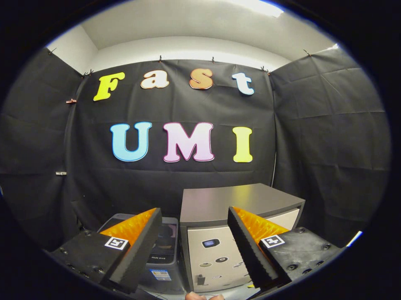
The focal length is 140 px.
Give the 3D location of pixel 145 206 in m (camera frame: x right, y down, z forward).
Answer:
(-0.387, 0.457, 0.835)

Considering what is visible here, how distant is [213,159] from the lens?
0.937m

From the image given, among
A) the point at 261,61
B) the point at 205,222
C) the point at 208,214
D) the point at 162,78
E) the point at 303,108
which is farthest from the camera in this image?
the point at 261,61

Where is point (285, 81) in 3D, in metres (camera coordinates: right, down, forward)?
(0.730, -0.686, 0.856)

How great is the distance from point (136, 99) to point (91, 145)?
0.545m

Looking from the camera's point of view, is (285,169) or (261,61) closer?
(285,169)

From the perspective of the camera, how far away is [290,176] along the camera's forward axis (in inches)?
33.35

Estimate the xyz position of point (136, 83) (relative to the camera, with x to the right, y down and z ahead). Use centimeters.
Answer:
(-52.0, -64.4, 91.4)

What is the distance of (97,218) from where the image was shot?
759 mm

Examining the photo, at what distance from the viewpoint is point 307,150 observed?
735 mm

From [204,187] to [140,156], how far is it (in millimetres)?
499

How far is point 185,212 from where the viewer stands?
13.46 inches

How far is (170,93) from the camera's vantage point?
0.946 m

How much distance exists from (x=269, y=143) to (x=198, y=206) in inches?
34.31

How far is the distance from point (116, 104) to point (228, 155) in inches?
38.00

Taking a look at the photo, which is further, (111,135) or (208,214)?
(111,135)

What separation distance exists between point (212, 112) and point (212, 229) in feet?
2.872

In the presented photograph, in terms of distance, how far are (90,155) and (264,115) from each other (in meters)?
1.430

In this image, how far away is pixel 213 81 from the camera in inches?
39.27

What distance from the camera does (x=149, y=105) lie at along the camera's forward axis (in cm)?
91.5

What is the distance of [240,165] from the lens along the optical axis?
959 millimetres

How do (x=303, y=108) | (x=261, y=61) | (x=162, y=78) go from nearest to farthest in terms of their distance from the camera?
(x=303, y=108) → (x=162, y=78) → (x=261, y=61)

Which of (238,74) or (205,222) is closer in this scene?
(205,222)
